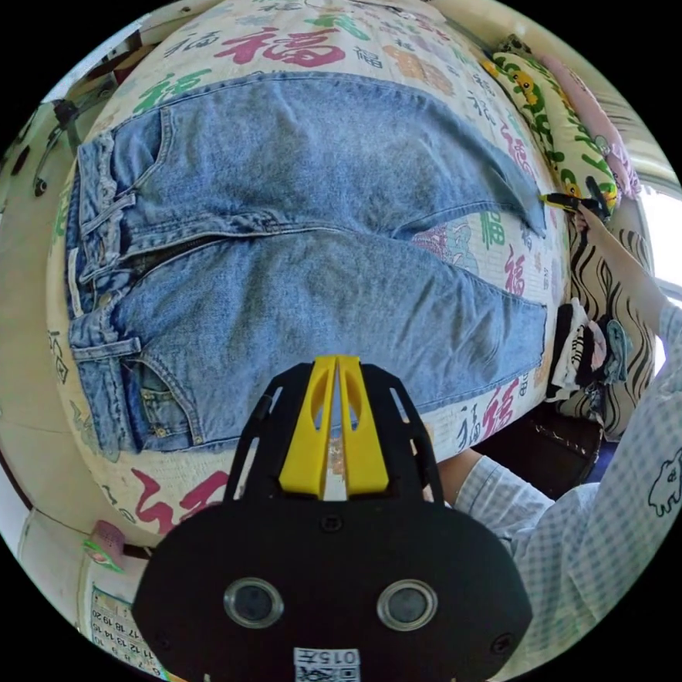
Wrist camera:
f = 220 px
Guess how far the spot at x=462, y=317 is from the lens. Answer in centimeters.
~28.6 cm
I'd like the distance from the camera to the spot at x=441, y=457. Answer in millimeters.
~333 mm
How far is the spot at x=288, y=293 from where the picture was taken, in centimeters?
~19.3 cm
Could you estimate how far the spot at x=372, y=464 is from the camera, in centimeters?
~6.4 cm
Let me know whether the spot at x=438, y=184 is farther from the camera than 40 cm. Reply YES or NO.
NO
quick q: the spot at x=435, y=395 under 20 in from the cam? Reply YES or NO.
YES
